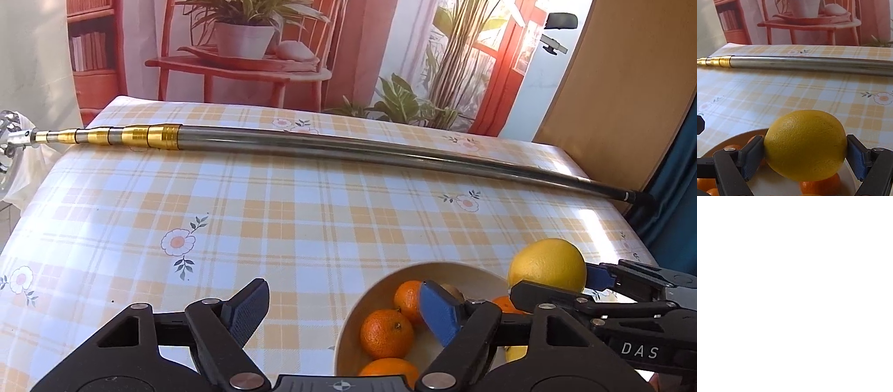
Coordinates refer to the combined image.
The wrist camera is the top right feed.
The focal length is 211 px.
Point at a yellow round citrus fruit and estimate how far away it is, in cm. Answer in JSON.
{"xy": [805, 145], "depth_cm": 11.6}
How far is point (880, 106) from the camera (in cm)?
29.1
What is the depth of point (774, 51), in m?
0.534
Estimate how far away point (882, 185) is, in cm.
6.3
